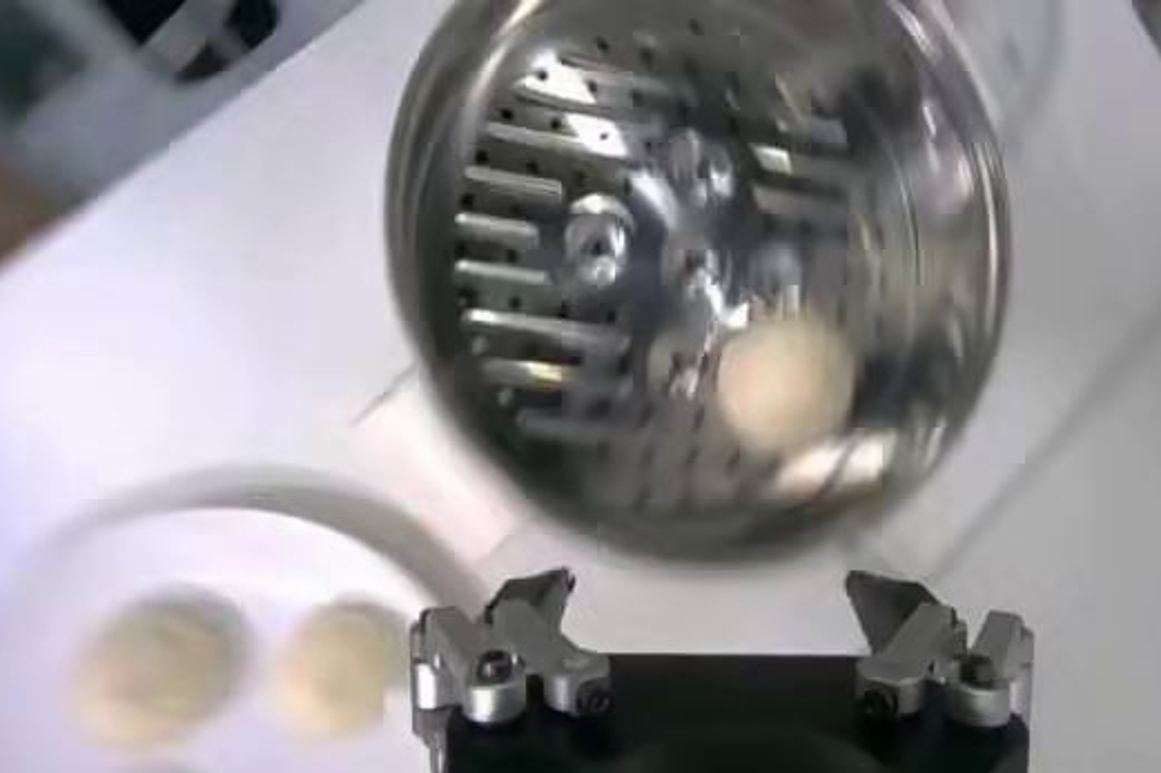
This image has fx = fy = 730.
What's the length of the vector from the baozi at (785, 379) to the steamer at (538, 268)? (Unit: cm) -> 14.7 centimetres
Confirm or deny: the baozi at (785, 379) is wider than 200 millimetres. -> no
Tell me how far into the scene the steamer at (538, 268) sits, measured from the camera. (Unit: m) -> 0.384 metres
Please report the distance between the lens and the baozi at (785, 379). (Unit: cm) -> 40.5 centimetres
